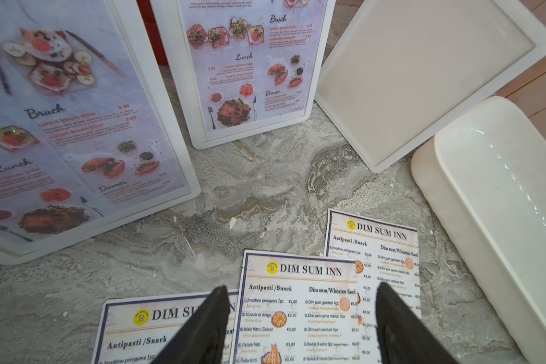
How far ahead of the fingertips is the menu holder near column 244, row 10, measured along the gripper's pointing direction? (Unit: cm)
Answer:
17.1
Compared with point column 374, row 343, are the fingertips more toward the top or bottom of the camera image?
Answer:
top
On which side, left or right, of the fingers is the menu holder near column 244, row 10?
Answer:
left
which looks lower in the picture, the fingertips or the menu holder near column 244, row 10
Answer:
the fingertips
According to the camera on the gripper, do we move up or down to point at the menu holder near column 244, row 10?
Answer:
up
